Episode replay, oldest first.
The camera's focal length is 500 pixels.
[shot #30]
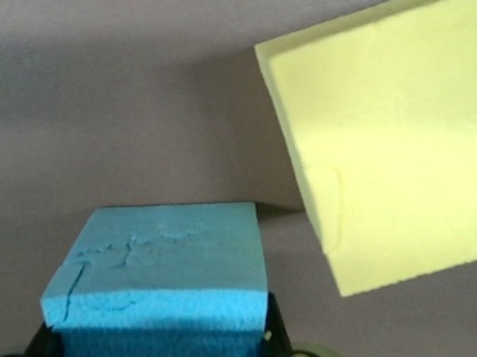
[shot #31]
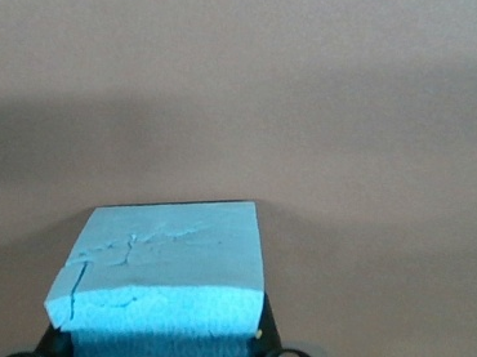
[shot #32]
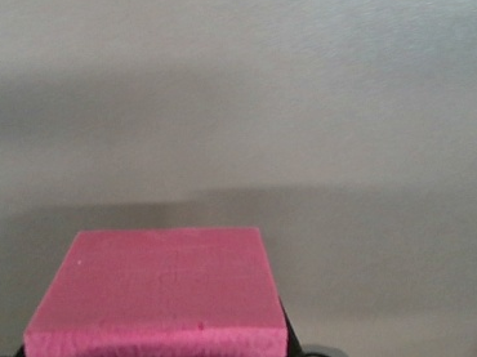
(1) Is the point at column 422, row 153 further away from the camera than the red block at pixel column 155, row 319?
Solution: Yes.
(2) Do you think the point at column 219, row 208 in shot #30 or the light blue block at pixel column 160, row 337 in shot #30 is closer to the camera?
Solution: The light blue block at pixel column 160, row 337 in shot #30.
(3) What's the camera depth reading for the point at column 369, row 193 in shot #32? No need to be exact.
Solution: Approximately 23 cm.
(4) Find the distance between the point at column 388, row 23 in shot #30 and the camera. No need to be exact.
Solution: Approximately 11 cm.
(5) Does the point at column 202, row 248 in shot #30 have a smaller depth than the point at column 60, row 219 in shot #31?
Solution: Yes.
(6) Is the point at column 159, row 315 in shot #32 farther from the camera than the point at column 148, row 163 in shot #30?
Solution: No.
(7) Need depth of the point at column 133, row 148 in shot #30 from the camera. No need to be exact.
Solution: Approximately 18 cm.
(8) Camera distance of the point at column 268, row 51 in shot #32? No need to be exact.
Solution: Approximately 21 cm.
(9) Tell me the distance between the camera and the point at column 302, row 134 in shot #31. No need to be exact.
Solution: Approximately 18 cm.
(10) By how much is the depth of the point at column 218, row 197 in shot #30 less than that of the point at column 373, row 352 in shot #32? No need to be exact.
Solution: 7 cm.
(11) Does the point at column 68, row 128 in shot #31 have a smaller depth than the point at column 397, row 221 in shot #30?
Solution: No.
